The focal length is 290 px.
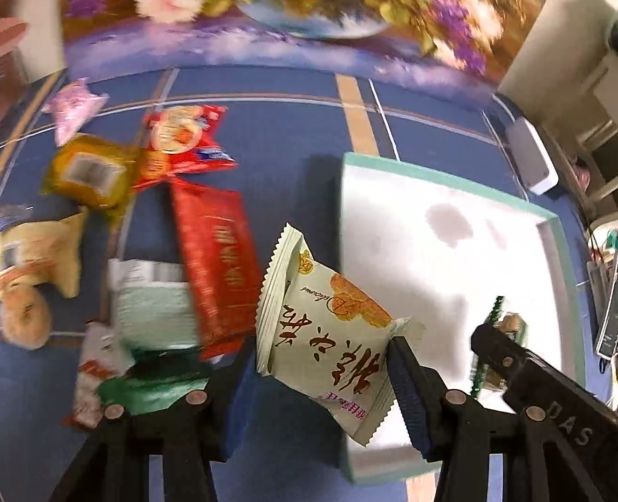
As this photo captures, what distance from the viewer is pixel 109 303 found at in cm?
16.5

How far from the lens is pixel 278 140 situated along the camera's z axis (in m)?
0.244

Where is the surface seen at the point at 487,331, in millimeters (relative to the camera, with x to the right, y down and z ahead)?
(97, 43, 128)

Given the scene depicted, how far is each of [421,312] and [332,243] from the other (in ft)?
0.287

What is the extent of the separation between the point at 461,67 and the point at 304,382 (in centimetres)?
41.0

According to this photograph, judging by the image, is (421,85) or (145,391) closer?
(145,391)

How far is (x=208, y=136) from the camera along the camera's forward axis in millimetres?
180

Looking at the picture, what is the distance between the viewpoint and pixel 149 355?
0.432 ft

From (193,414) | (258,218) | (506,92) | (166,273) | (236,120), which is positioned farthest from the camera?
(506,92)

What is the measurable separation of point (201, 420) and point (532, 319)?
1.021 feet

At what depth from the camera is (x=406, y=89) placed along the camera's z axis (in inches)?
12.75

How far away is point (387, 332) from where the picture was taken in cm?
11.3

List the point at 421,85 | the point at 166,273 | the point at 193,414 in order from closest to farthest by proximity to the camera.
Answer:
the point at 193,414, the point at 166,273, the point at 421,85

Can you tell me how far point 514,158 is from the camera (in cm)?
32.8

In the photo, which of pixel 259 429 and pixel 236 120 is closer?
pixel 259 429

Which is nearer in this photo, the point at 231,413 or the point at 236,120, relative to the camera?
the point at 231,413

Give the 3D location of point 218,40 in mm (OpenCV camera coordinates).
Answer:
(-105, -240, 248)

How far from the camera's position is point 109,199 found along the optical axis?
0.170m

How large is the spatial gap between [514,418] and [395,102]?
342mm

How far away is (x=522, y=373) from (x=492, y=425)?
42 millimetres

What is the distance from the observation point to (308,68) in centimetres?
29.7

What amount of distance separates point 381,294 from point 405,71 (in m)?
0.292

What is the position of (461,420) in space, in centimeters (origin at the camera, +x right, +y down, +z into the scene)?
(4.0, 4.5, 5.8)
